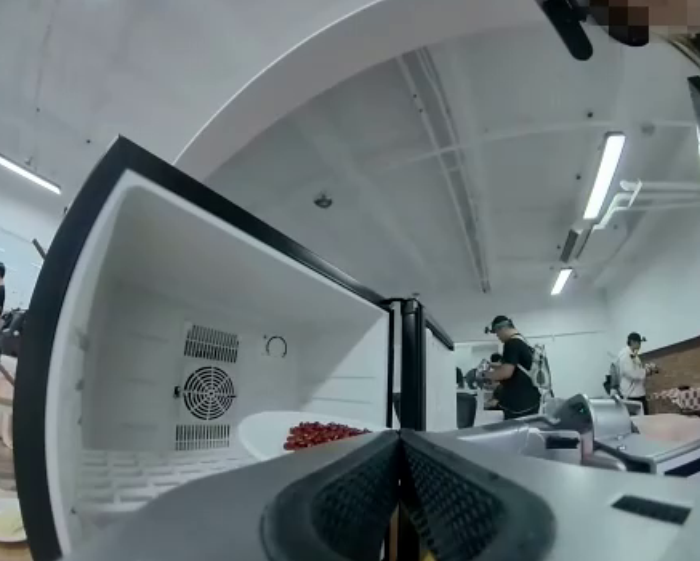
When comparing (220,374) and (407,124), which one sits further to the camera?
(407,124)

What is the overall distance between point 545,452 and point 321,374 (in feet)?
1.219

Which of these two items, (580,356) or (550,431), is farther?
(580,356)

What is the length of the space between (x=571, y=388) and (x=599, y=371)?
2.414 feet

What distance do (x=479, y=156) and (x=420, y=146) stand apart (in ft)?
2.112

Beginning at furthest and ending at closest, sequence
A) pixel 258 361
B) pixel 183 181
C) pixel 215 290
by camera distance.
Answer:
pixel 258 361
pixel 215 290
pixel 183 181

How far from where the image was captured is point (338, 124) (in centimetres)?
218.2

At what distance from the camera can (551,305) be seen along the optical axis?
396.5cm

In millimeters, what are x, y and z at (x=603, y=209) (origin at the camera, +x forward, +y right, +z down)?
(1718, 2590, -881)

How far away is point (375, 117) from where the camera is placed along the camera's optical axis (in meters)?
2.075

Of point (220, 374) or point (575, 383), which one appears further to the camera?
point (575, 383)

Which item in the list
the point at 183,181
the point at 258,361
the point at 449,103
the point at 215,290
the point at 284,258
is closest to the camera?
the point at 183,181

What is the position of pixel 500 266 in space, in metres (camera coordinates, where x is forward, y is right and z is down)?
(3.907, 2.719, -0.318)

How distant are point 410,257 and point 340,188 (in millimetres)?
1711

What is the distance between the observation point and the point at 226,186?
114.88 inches

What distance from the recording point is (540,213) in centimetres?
266.5

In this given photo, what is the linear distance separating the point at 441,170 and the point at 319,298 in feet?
8.708

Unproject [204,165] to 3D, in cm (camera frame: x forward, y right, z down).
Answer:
(125.3, -81.9, -64.8)

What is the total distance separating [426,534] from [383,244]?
147.42 inches

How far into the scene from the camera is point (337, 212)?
3.231m

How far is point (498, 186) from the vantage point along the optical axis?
2.502 meters

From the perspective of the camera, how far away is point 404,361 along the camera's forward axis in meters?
0.359

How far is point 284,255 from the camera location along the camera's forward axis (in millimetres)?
249
